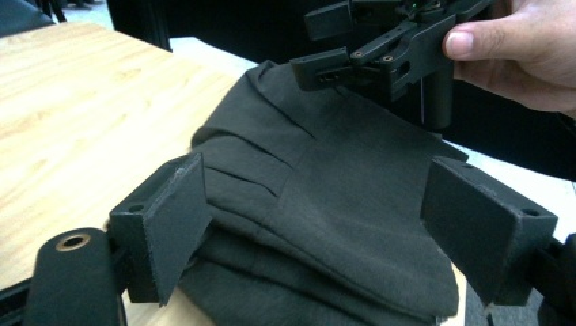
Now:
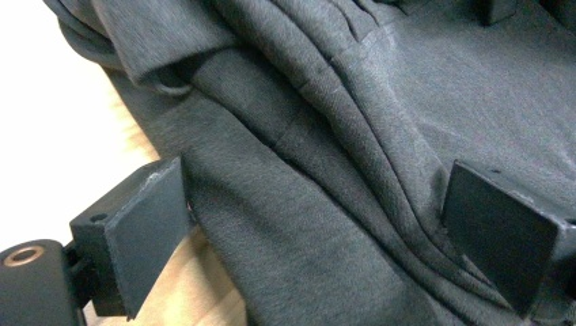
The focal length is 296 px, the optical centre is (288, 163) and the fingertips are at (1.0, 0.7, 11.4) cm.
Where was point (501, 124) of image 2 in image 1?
[385, 203]
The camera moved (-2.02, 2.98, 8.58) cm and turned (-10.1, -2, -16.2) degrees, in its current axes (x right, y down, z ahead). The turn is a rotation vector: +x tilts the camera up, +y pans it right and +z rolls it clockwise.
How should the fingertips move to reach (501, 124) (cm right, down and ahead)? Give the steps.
In image 1: (385, 203)
Lens distortion: small
With the camera's turn undone = (385, 203) rotated by (10.1, 2, 16.2) degrees = (387, 178)
Shift in x = 387 − 501 = -114 px
Pixels from centre = 387 − 288 = 99 px
Depth = (focal length × move right − pixels from centre × move ahead) ÷ shift = (296 × (-2.02) − 99 × 8.58) ÷ (-114) = (-597.92 − 849.42) ÷ (-114) = -1447.34 ÷ (-114) = 12.7 cm
Right of the camera ≈ 9.3 cm
Down from the camera ≈ -1.7 cm
From the fingertips = (right, down, depth) − fingertips = (9.3, -1.7, 12.7) − (1.0, 0.7, 11.4) = (8.3, -2.4, 1.3) cm
Would the fingertips close on that exact spot? no
